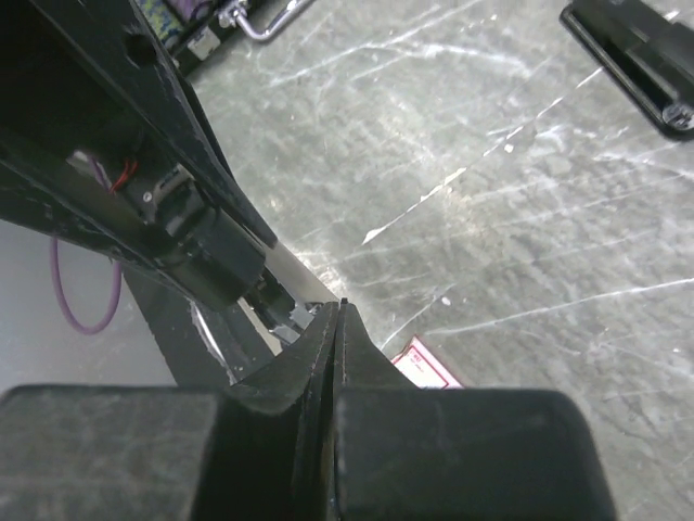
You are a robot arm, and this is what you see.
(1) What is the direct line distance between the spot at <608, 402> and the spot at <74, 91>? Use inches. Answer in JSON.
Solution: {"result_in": 14.8}
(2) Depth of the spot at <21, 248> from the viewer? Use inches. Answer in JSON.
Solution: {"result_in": 19.1}
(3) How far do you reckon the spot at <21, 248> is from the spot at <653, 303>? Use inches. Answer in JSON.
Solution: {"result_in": 25.0}
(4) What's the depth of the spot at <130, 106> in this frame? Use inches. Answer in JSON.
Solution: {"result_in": 4.7}
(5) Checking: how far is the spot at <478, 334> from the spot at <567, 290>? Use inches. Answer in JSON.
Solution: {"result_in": 3.1}
